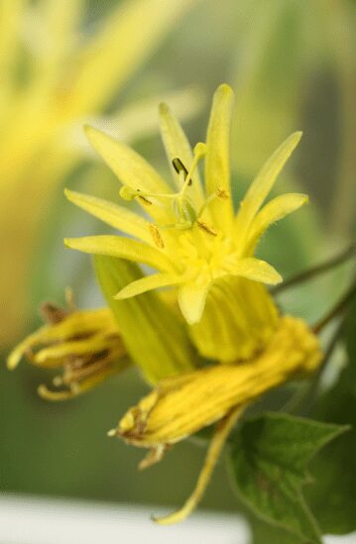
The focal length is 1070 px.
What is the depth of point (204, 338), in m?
0.219
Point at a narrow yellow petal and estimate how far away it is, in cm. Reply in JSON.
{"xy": [219, 156], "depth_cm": 21.2}
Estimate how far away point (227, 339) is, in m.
0.218
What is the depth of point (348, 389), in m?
0.237
